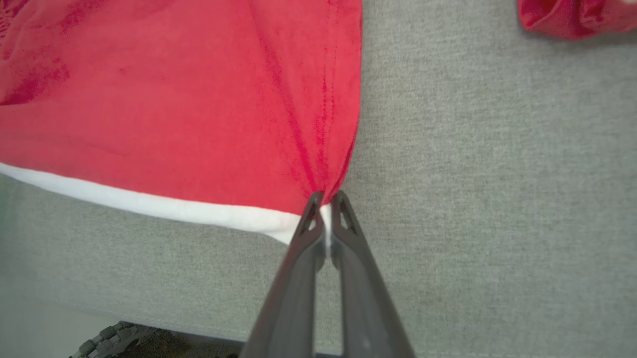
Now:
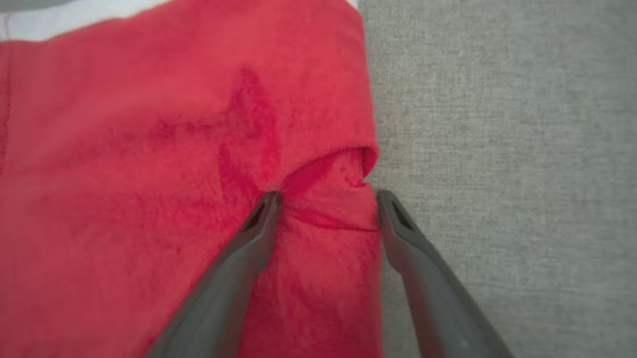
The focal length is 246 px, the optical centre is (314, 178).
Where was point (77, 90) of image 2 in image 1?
out of view
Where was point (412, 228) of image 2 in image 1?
on the gripper
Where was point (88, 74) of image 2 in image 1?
out of view
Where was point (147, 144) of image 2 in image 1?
out of view
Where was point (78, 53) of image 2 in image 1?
out of view
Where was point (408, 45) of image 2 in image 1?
out of view
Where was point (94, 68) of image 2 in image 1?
out of view
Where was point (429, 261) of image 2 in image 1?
on the gripper
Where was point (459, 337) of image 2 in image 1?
on the gripper
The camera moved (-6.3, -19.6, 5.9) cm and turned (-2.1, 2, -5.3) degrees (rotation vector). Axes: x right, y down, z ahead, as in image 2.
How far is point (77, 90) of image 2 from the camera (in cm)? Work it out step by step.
Match in image 1: out of view, so can't triangulate
Estimated depth: about 13.3 cm
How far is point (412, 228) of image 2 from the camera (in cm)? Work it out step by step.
Match in image 1: it moves with the camera, so can't triangulate
Estimated depth: about 8.3 cm
